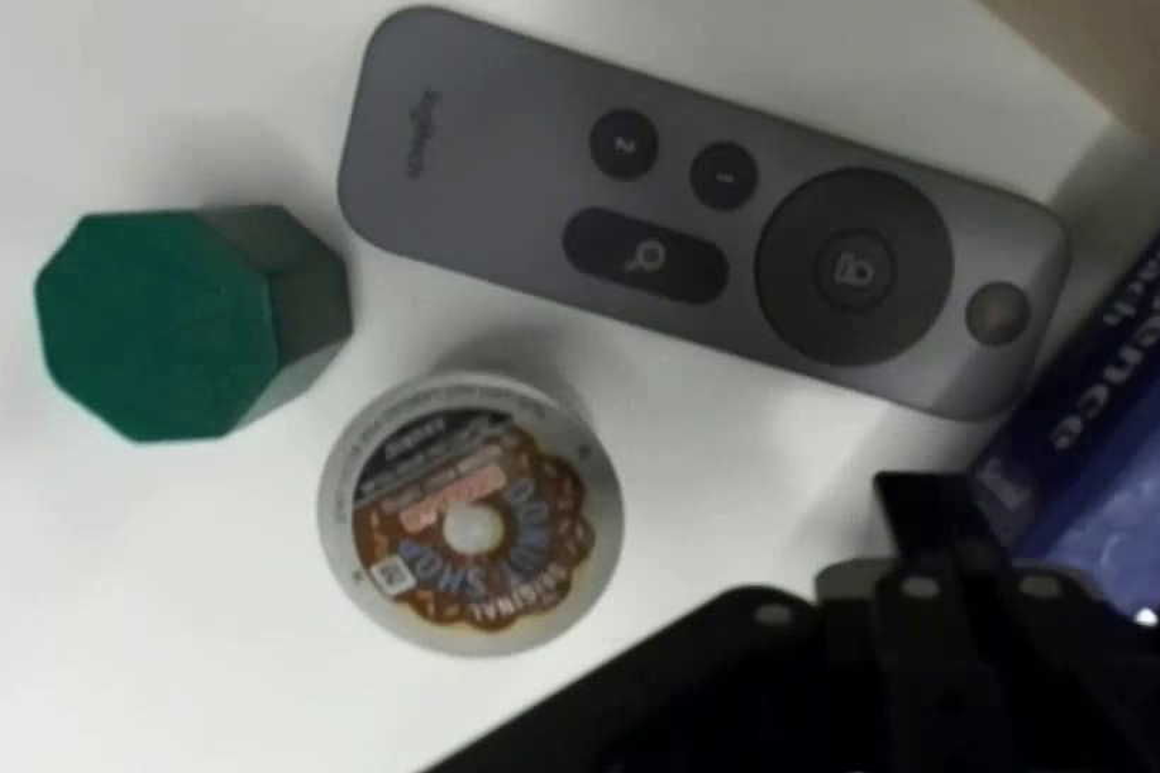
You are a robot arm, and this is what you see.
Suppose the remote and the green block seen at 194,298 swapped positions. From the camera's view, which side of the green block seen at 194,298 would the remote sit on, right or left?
left
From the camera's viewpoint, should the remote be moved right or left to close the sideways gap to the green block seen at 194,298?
left
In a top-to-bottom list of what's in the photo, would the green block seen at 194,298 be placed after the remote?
yes
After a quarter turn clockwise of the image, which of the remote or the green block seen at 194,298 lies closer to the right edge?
the remote
